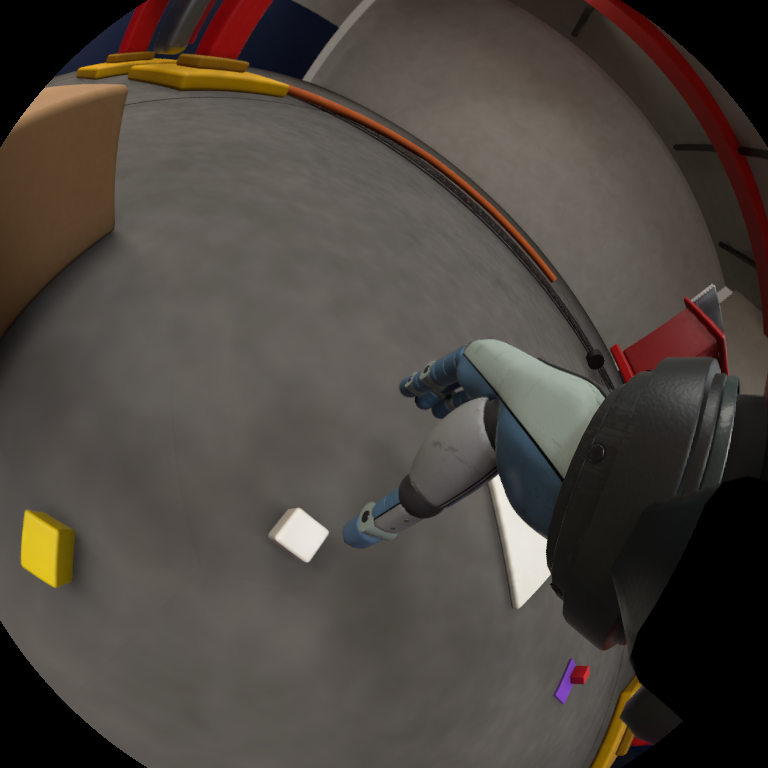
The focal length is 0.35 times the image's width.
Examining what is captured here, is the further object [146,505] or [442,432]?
[146,505]

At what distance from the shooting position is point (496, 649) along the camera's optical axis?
0.680 feet

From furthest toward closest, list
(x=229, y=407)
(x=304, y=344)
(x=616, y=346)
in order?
(x=616, y=346), (x=304, y=344), (x=229, y=407)

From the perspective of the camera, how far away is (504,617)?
9.40 inches

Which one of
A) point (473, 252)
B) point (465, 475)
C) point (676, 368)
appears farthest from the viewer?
point (473, 252)

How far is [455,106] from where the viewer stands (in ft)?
11.24

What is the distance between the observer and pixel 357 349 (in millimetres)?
307

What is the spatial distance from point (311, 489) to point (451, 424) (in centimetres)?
16.8

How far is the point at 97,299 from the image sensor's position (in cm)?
14.5

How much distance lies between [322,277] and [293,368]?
0.15 metres

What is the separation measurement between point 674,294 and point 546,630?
27.880 feet

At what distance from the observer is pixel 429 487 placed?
0.08m

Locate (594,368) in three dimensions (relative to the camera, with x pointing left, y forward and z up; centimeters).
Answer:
(-133.7, 136.5, 9.8)

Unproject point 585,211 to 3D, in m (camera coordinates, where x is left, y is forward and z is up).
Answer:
(-4.422, 3.941, 3.786)

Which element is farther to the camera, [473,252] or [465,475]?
[473,252]

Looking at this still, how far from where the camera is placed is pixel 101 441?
119mm

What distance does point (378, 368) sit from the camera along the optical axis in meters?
0.31

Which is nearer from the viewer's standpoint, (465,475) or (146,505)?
(465,475)

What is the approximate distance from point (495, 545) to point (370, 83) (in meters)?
7.68

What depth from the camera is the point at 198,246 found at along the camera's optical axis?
0.777ft

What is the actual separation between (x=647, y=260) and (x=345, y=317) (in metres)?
7.78

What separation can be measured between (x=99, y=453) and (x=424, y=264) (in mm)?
585

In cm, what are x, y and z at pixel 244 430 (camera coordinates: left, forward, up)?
(11.2, 19.6, -3.7)
